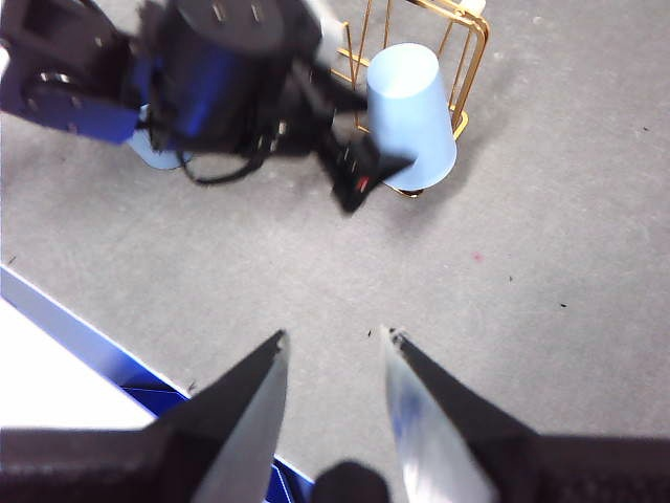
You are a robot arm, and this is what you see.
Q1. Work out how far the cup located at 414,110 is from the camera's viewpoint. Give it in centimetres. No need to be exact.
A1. From the lens, the cup located at 414,110 is about 37 cm away.

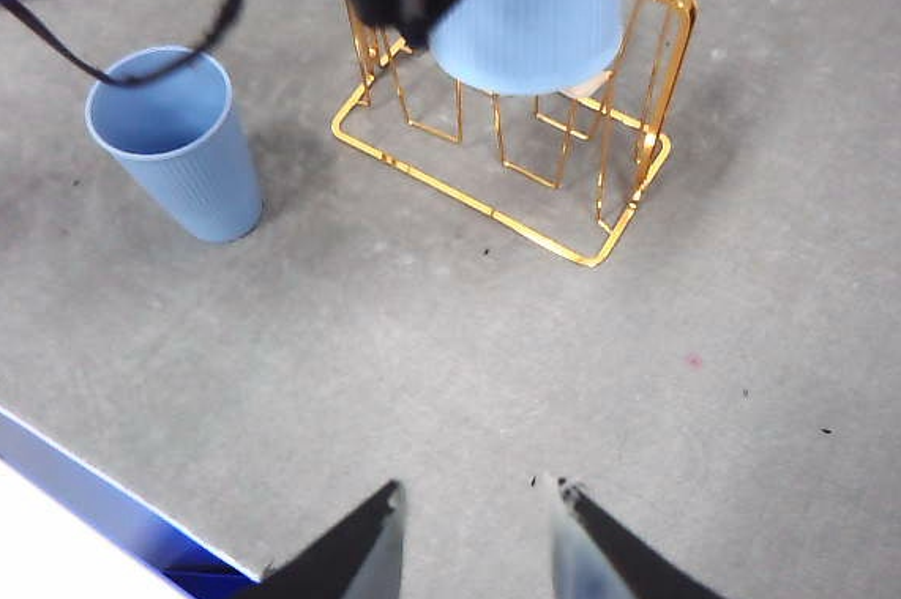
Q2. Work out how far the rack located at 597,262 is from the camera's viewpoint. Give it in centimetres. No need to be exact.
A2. From the lens, the rack located at 597,262 is about 49 cm away.

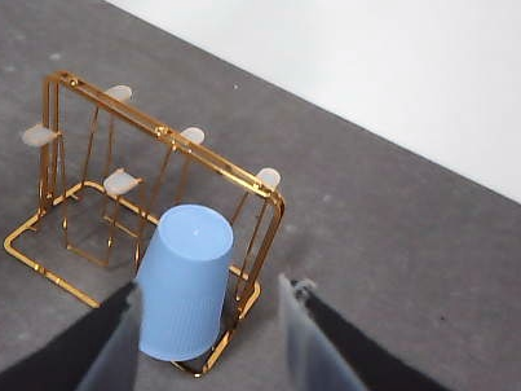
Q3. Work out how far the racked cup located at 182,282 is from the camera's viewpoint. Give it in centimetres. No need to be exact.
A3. From the lens, the racked cup located at 182,282 is about 41 cm away.

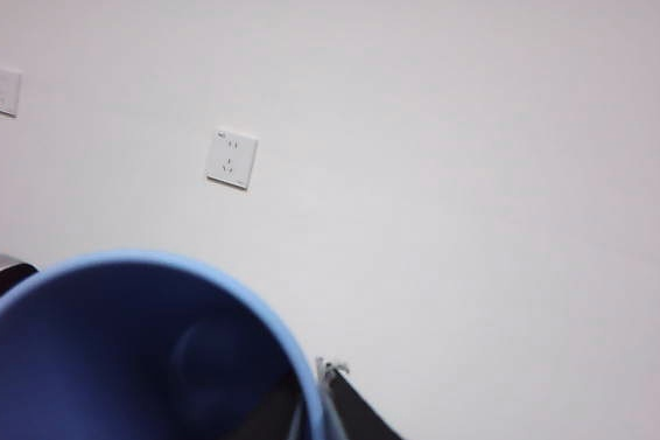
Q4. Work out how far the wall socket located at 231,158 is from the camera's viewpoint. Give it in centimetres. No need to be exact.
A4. From the lens, the wall socket located at 231,158 is about 93 cm away.

